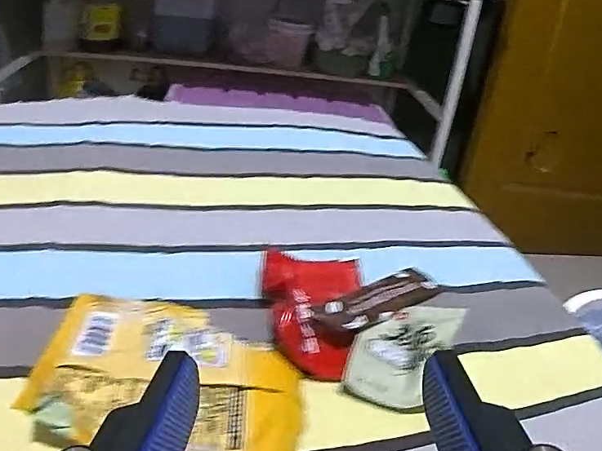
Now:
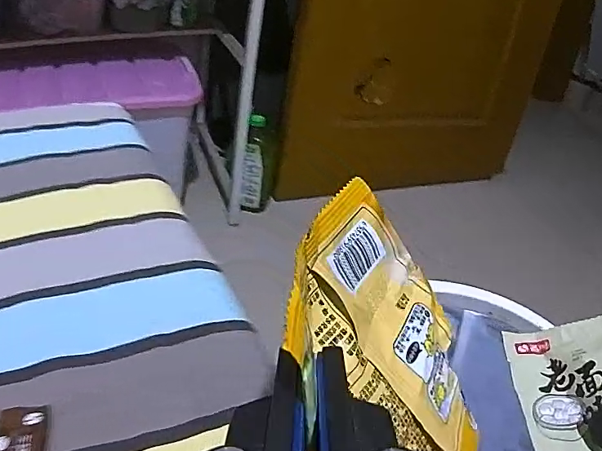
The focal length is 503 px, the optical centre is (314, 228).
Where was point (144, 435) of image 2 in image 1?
[508, 340]
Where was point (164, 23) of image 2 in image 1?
[362, 71]
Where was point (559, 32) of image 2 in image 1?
out of view
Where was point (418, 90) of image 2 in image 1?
[577, 163]
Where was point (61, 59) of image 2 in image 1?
[263, 88]
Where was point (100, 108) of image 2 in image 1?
[381, 127]
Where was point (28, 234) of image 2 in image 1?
[370, 203]
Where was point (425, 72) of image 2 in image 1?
[585, 147]
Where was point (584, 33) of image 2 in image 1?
out of view
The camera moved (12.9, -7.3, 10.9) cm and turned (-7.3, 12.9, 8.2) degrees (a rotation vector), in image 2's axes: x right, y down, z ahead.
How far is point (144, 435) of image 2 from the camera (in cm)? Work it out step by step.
In image 1: (508, 340)
Lens distortion: too large to triangulate
Depth ≈ 19.6 cm
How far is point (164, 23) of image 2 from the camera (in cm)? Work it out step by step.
In image 1: (362, 71)
Lens distortion: too large to triangulate
Depth ≈ 107.7 cm
